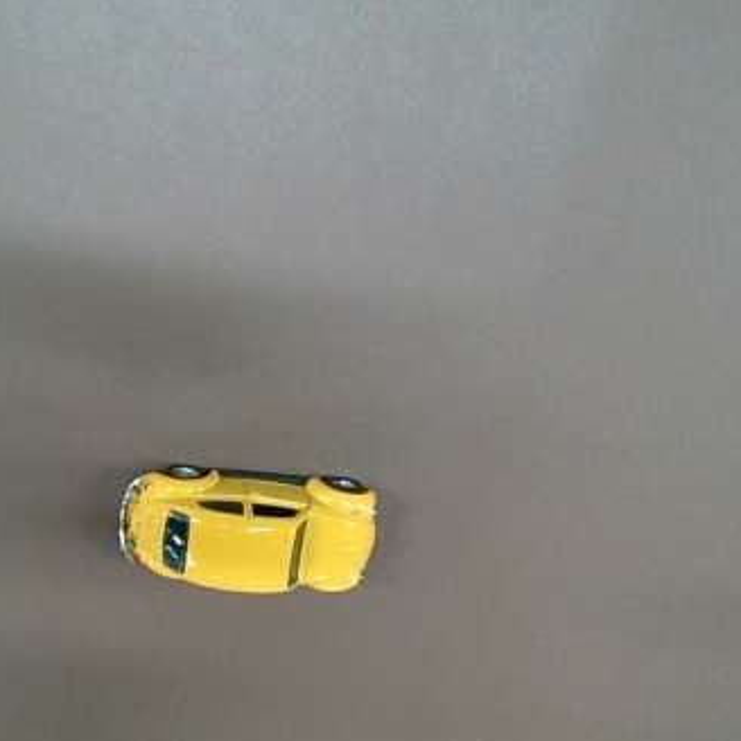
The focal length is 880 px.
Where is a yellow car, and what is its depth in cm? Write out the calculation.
Position in the image: (245, 532)
Edge pixels: (119, 521), (374, 540)
Apparent size = √((374 − 119)² + (540 − 521)²) = 256 px
Physical size ≈ 10.8 cm
Depth = focal length × physical size ÷ apparent size = 880 × 10.8 ÷ 256 = 37.1 cm
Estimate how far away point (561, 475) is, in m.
0.396
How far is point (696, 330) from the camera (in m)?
0.378
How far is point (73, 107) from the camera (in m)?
0.325
